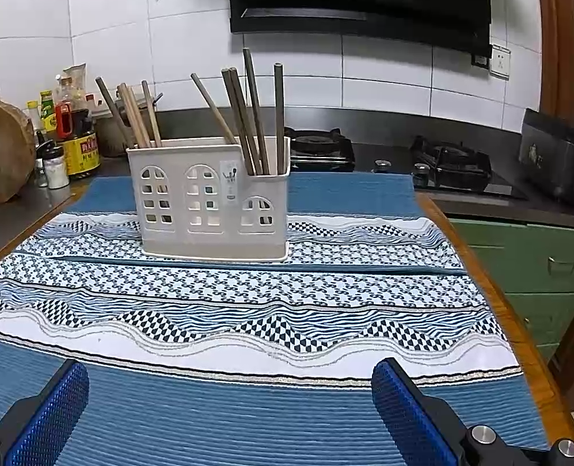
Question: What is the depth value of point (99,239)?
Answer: About 48 cm

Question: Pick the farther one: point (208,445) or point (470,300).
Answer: Point (470,300)

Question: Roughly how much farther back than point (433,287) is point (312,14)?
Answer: About 59 cm

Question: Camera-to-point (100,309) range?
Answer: About 35 cm

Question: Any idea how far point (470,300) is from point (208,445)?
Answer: About 33 cm

